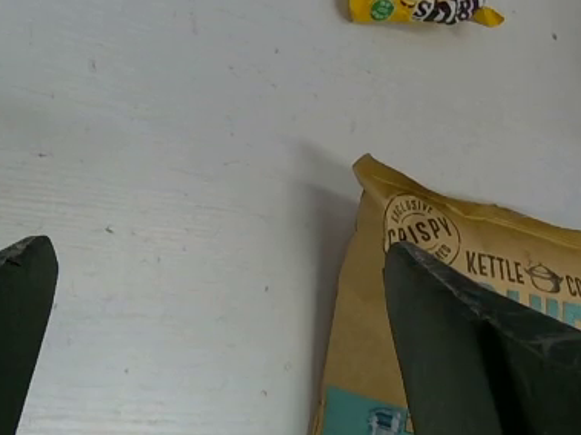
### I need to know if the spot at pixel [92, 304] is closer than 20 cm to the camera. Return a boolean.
False

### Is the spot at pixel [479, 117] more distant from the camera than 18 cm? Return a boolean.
True

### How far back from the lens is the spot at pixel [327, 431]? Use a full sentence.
The spot at pixel [327, 431] has a depth from the camera of 33.3 cm.

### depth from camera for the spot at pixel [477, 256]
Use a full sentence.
In this image, the depth of the spot at pixel [477, 256] is roughly 32.6 cm.

